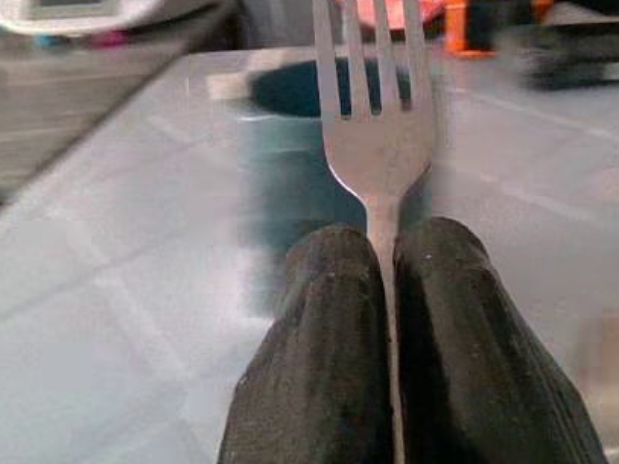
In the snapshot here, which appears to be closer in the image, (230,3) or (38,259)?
(38,259)

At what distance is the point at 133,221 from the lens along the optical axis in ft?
1.140

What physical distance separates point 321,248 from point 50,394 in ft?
0.598

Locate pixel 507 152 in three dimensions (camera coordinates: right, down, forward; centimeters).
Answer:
(12.3, -4.9, 37.5)

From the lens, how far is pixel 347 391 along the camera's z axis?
0.201 feet

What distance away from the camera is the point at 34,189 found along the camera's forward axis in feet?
1.318

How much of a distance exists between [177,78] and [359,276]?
583 mm

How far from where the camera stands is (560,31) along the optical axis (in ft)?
1.599

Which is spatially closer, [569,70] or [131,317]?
[131,317]

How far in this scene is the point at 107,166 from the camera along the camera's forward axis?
42.5 cm

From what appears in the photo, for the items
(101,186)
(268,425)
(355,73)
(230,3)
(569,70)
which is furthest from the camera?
(230,3)

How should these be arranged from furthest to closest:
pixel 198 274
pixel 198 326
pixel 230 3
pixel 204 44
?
pixel 230 3, pixel 204 44, pixel 198 274, pixel 198 326

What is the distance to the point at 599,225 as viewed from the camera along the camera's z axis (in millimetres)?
291

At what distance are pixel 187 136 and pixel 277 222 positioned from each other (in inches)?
10.52

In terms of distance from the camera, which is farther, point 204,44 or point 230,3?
point 230,3

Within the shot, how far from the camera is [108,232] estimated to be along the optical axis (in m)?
0.340

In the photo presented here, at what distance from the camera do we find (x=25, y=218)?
367 mm

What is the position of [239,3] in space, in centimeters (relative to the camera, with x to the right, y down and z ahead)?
(-11.1, -36.3, 96.7)

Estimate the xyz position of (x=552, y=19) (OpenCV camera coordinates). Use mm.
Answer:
(221, -194, 541)

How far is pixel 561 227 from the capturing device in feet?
0.961

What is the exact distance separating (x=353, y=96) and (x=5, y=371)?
0.635ft
